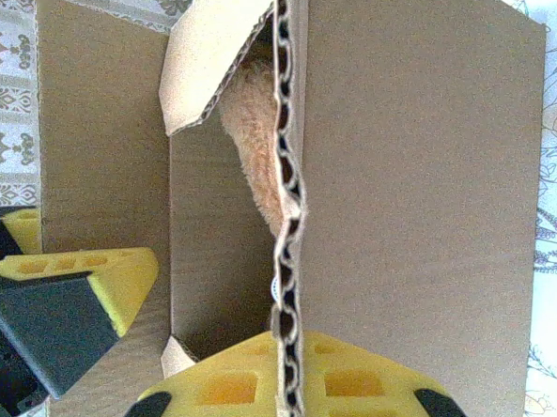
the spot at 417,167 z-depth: 14 cm
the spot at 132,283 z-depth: 17 cm
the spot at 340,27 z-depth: 11 cm
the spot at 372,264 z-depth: 13 cm
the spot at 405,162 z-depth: 13 cm
